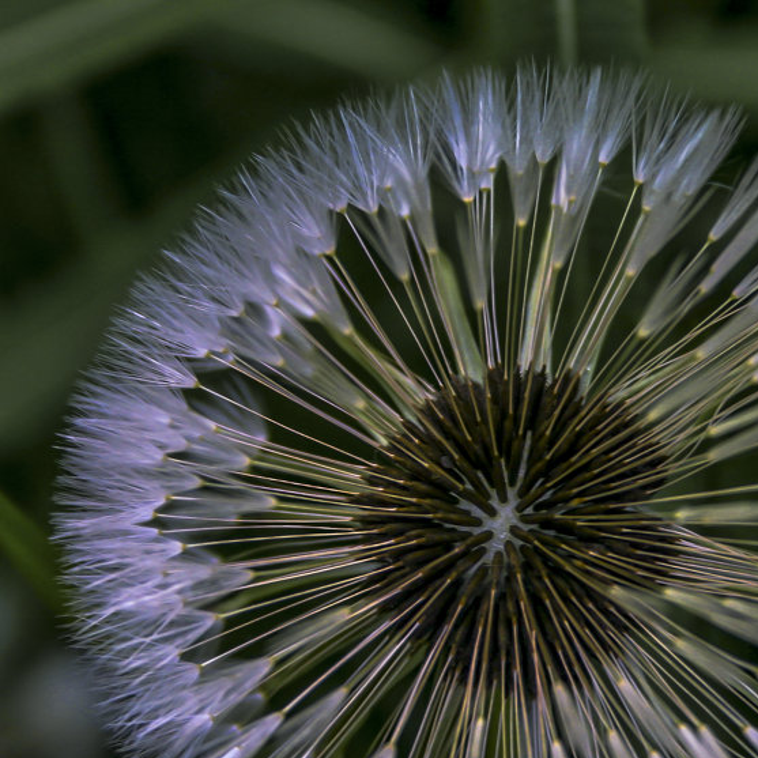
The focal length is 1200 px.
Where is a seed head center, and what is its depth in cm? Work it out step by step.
Position in the image: (515, 520)
Opposite edges: (370, 576), (664, 462)
Apparent span = √((664 - 370)² + (576 - 462)²) = 315 px
True span ≈ 1.5 cm
Distance from the camera = focal length × true span / apparent span = 1200 × 1.5 / 315 = 5.7 cm
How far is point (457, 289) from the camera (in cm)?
5.7
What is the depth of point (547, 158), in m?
0.053
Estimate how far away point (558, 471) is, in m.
0.056
